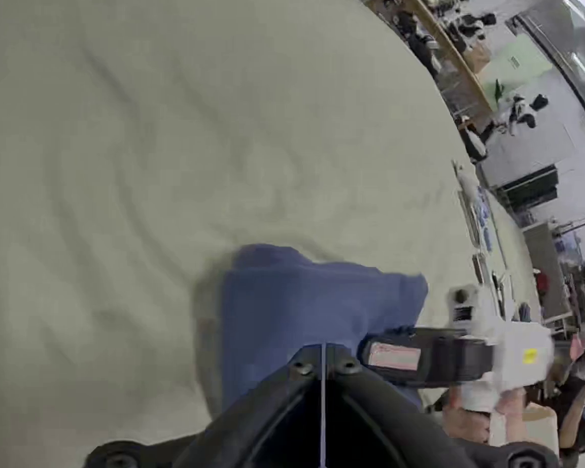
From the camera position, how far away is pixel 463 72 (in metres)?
1.50

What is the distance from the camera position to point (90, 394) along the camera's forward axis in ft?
0.36

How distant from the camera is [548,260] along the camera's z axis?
2462 mm

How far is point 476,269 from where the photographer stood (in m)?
0.57

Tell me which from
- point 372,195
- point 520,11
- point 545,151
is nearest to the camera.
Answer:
point 372,195

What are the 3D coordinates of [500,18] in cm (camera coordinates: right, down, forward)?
(454.0, -480.9, 406.1)

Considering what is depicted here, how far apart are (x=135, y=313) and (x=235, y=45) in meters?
0.28

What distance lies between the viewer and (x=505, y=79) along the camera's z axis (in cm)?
356.1

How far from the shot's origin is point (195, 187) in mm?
193

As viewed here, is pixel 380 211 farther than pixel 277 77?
Yes

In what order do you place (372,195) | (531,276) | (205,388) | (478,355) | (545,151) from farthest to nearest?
(545,151) > (531,276) > (372,195) > (478,355) > (205,388)

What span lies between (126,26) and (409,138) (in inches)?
20.02

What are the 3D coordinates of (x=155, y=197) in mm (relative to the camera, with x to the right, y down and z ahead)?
(-88, -22, 171)

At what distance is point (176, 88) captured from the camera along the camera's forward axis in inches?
8.07

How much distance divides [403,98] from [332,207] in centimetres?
49.4

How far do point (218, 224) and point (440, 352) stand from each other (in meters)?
0.19

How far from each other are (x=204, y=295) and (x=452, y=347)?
187mm

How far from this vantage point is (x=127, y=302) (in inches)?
5.62

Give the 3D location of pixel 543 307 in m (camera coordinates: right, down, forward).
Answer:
(2.740, 0.872, 2.320)

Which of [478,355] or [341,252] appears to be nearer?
[478,355]

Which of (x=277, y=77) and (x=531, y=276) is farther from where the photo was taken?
(x=531, y=276)

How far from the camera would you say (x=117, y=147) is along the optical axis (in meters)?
0.16

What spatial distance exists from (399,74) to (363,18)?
9.33 inches
